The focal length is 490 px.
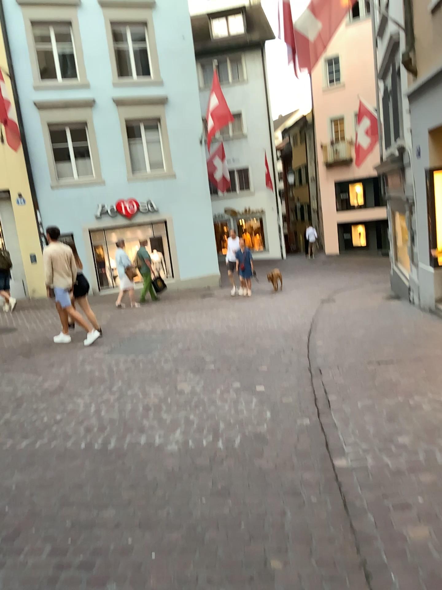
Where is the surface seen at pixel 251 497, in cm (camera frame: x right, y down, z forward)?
(17, 114, 267)

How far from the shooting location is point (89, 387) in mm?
4836

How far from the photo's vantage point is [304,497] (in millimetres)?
2646

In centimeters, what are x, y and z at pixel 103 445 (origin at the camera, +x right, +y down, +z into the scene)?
(-82, 110, 346)

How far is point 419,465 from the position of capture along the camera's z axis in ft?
9.42

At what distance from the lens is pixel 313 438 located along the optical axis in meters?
3.42

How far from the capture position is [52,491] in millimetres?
2861

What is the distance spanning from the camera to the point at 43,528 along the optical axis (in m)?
2.49

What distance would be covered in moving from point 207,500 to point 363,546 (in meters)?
0.85

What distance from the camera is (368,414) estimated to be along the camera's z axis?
374 cm

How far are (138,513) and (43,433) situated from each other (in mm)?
1476

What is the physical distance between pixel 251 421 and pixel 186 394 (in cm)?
93

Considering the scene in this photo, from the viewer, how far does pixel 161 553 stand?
223 centimetres

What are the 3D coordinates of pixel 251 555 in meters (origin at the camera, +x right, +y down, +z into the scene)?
(0.14, 1.19, 2.18)

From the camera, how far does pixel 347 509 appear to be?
250 centimetres
